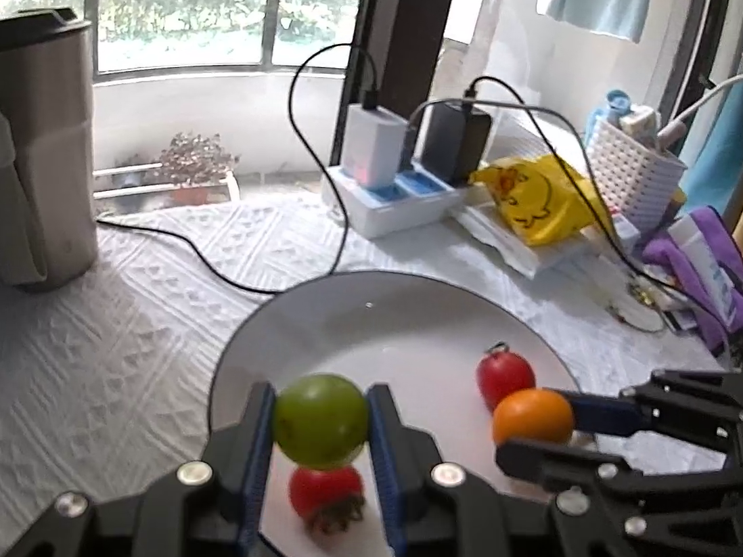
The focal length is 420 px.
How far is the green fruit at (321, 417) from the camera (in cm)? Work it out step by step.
Physical size: about 2.8 cm
Opposite edges: (321, 373), (321, 470)
Size in pixels = 470 - 373 = 97 px
Distance = focal length * physical size / size in pixels = 420 * 2.8 / 97 = 12.1 cm
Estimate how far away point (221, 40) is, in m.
1.47
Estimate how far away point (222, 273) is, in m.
0.26
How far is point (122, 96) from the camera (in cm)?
133.2
